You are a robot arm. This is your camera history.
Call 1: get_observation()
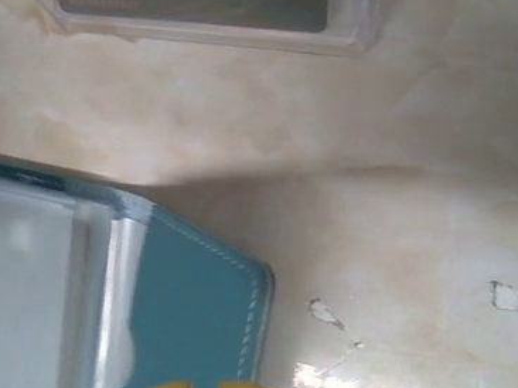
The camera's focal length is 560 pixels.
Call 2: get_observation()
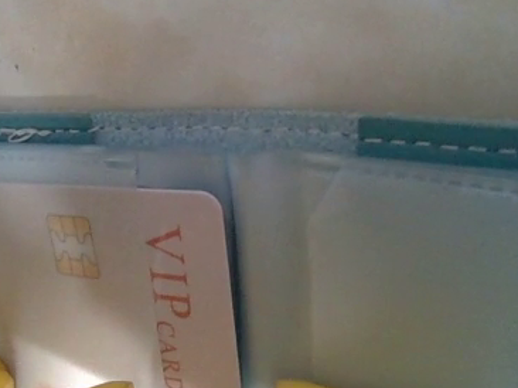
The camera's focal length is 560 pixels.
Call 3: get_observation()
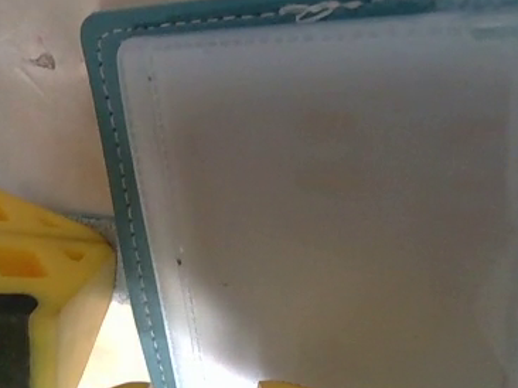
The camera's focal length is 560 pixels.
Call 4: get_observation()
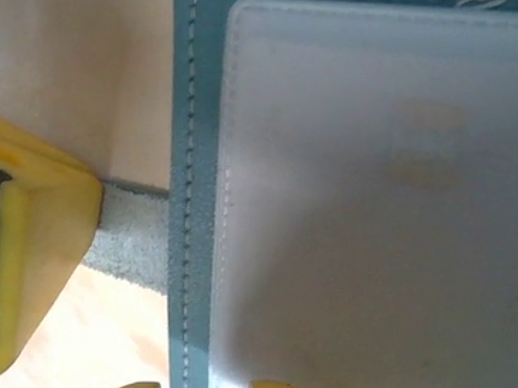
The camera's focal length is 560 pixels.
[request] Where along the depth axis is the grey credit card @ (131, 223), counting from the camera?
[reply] Around 112 mm.
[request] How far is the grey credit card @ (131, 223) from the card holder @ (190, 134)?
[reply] Around 29 mm.
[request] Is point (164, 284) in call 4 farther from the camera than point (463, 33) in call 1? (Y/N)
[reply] N.
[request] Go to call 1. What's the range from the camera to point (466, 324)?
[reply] Around 165 mm.
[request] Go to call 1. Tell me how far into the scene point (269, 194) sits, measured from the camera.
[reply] Around 175 mm.
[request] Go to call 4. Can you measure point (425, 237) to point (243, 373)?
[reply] Around 43 mm.
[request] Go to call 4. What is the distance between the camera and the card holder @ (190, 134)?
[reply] Around 93 mm.
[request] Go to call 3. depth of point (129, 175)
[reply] Around 100 mm.
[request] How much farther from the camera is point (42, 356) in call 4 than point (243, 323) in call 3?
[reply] 44 mm.
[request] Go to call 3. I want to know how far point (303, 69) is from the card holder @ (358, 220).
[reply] Around 22 mm.
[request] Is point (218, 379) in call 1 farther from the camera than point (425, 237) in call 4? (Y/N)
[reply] Y.
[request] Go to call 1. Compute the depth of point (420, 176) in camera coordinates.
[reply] Around 164 mm.
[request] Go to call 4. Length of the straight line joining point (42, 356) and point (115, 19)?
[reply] Around 92 mm.
